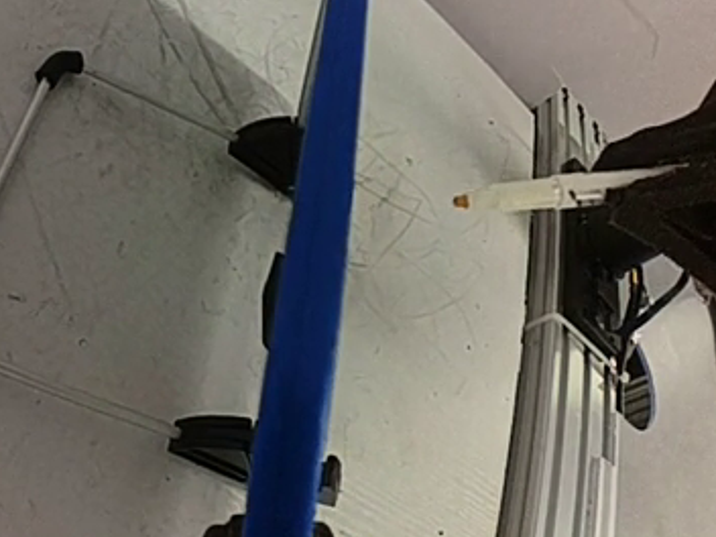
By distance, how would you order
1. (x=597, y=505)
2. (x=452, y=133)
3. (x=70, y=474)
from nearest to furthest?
(x=70, y=474)
(x=597, y=505)
(x=452, y=133)

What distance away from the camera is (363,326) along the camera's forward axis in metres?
0.36

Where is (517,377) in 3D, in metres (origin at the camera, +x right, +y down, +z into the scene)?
(0.106, 0.073, 0.451)

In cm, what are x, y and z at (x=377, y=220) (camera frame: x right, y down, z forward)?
(1.2, -2.8, 41.4)

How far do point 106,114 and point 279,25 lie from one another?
0.17 m

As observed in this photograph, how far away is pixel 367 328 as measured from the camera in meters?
0.37

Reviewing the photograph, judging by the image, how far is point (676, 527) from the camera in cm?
52.2

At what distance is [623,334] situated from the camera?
540 millimetres

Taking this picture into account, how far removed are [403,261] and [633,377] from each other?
10.35 inches

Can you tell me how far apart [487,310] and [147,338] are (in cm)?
25.2

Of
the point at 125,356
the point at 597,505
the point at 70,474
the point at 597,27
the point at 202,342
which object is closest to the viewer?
the point at 70,474

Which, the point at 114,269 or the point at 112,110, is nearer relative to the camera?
the point at 114,269

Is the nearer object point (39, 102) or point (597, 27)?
point (39, 102)

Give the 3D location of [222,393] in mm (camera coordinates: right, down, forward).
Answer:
(-56, 53, 286)

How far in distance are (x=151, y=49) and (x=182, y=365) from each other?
0.556 feet

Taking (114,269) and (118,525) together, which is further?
(114,269)

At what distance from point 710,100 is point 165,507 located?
24.4 cm

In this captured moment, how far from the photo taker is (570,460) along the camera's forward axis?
433 millimetres

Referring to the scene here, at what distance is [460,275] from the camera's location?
45.1 cm

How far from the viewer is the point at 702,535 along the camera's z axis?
1.824 feet

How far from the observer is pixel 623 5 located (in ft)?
2.03

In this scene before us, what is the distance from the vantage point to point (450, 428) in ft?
1.25

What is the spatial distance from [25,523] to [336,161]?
0.20m
